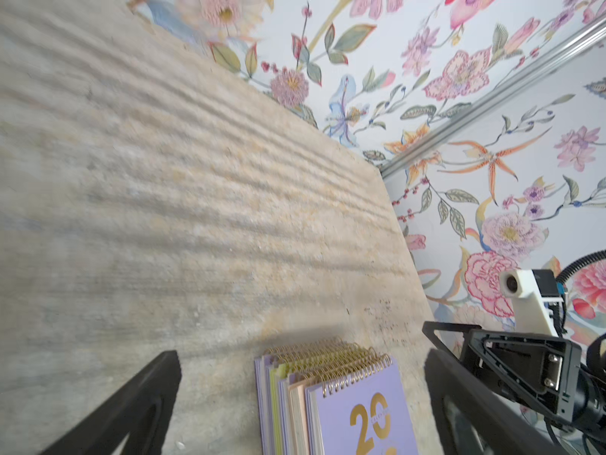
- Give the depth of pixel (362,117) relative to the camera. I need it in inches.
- Somewhere near 26.7 in.
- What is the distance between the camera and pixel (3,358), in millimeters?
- The depth is 165 mm.
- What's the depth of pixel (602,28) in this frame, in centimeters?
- 55.9 cm from the camera.
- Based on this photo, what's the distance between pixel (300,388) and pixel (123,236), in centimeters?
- Somewhere around 20.8 cm.
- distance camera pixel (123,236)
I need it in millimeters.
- Roughly 239 mm.
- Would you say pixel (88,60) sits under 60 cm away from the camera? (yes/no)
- yes
